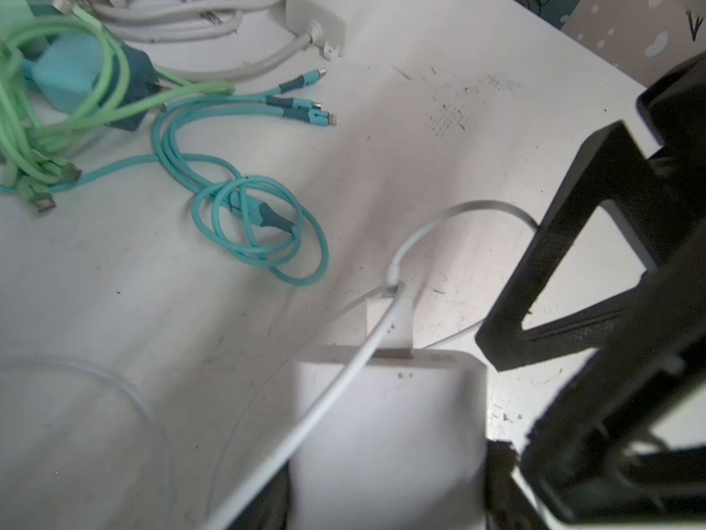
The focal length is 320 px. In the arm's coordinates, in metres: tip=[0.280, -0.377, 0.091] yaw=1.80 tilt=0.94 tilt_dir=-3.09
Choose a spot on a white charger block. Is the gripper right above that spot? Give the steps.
White charger block: at (388, 432)
Going straight down, the gripper lands at: (380, 461)
Gap right in the image ~ -0.004 m
Gap up in the image ~ 0.006 m
Image right, in the arm's axes = (cos(yaw), sin(yaw)) = (cos(1.80), sin(1.80)) = (-0.227, 0.974)
Image up, in the arm's axes = (-sin(yaw), cos(yaw)) = (-0.974, -0.227)
Move = gap right * image right + gap up * image up = -0.004 * (-0.227, 0.974) + 0.006 * (-0.974, -0.227) = (-0.005, -0.005) m
Goal = tip + move = (0.280, -0.377) + (-0.005, -0.005) = (0.275, -0.382) m
Length of the move = sqrt((-0.005)**2 + (-0.005)**2) = 0.007 m
Lined up (within 0.02 m)? 0.007 < 0.02, so yes
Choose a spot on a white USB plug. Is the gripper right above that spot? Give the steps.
White USB plug: at (388, 322)
Going straight down, the gripper lands at: (380, 461)
Gap right in the image ~ -0.004 m
Gap up in the image ~ 0.032 m
Image right, in the arm's axes = (cos(yaw), sin(yaw)) = (cos(1.80), sin(1.80)) = (-0.227, 0.974)
Image up, in the arm's axes = (-sin(yaw), cos(yaw)) = (-0.974, -0.227)
Move = gap right * image right + gap up * image up = -0.004 * (-0.227, 0.974) + 0.032 * (-0.974, -0.227) = (-0.030, -0.011) m
Goal = tip + move = (0.280, -0.377) + (-0.030, -0.011) = (0.250, -0.388) m
Length of the move = sqrt((-0.030)**2 + (-0.011)**2) = 0.032 m
Lined up (within 0.02 m)? 0.032 >= 0.02, so no
